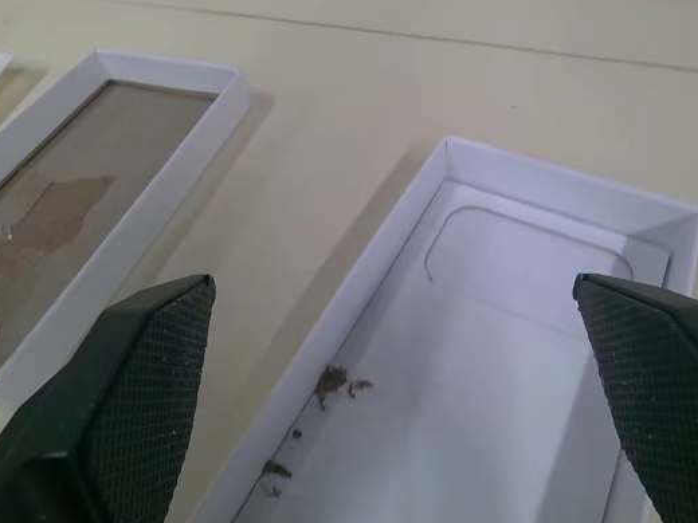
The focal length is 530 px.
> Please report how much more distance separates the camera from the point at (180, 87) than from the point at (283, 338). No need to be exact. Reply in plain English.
Close to 4 in.
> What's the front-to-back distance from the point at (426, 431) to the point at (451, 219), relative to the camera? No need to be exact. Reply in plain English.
Around 2 in, I think.
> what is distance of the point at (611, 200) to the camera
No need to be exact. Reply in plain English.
It's about 8 in away.
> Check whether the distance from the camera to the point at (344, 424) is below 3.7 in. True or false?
False.
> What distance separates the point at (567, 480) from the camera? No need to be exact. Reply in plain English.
6 in.
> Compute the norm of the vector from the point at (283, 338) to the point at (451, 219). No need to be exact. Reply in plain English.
Best guess: 3 in.
